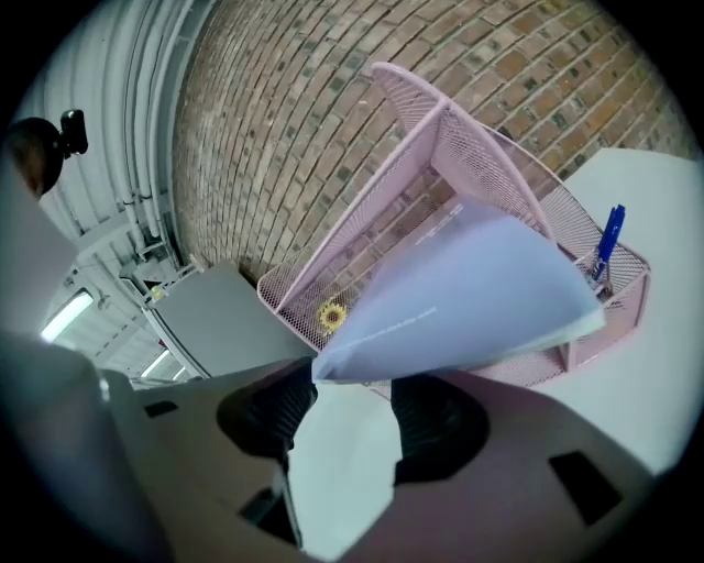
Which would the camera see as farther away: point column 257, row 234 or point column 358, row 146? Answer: Point column 257, row 234
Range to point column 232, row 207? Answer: 69.2 centimeters
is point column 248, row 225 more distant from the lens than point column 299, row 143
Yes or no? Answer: Yes
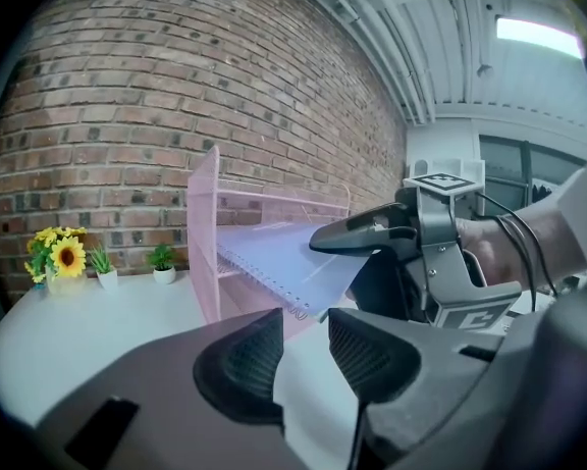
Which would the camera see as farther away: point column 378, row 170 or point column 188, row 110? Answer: Point column 378, row 170
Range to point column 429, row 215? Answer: 8.7 centimeters
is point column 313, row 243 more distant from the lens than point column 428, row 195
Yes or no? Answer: Yes
